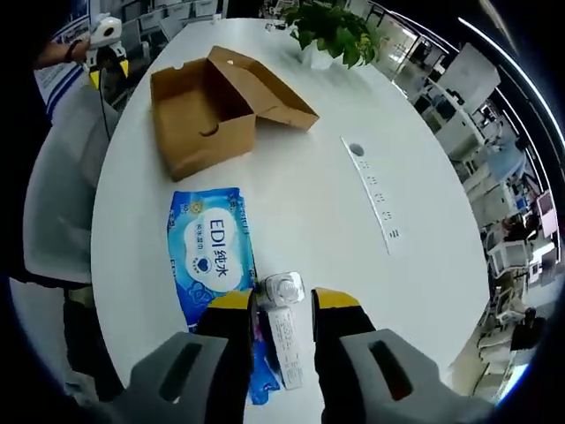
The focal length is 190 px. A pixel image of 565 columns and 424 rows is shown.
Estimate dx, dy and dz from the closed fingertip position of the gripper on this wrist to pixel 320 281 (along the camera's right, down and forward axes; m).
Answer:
(0.047, 0.058, 0.144)

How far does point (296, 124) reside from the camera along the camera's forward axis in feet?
1.10

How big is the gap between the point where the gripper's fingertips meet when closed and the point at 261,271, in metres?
0.14

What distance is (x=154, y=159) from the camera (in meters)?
0.29

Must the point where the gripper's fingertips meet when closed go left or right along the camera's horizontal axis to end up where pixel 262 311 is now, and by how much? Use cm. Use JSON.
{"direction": "left", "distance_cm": 3.5}

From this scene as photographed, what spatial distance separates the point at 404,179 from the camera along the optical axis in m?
0.41

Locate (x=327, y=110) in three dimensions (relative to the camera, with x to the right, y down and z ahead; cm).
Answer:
(12.0, -26.5, 44.4)

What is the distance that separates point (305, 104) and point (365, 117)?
0.23m

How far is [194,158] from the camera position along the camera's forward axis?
10.38 inches

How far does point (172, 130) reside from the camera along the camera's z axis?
0.32 m

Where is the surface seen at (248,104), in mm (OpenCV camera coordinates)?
(-57, -171, 267)

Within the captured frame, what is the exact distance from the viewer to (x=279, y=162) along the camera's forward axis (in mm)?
341

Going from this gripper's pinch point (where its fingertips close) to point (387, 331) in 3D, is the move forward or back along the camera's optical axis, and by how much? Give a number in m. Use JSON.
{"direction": "back", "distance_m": 0.074}

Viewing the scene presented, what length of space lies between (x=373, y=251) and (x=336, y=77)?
2.087 ft

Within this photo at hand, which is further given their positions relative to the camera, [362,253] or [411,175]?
[411,175]

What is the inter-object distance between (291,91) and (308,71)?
0.924ft

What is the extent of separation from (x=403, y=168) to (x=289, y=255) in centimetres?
39.2

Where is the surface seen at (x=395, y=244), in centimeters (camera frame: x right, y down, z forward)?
(22.9, 7.2, 32.5)

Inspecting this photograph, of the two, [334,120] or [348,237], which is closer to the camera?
[348,237]

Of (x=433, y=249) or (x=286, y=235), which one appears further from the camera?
(x=433, y=249)

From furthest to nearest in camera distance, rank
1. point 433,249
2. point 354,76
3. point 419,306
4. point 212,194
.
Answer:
1. point 354,76
2. point 433,249
3. point 419,306
4. point 212,194

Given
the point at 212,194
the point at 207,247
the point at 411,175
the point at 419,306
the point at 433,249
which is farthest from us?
the point at 411,175

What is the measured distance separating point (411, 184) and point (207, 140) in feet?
1.58

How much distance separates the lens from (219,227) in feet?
0.77

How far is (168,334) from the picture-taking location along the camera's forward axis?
0.623 ft

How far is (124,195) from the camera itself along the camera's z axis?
0.25 meters

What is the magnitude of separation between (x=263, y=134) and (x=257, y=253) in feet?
0.78
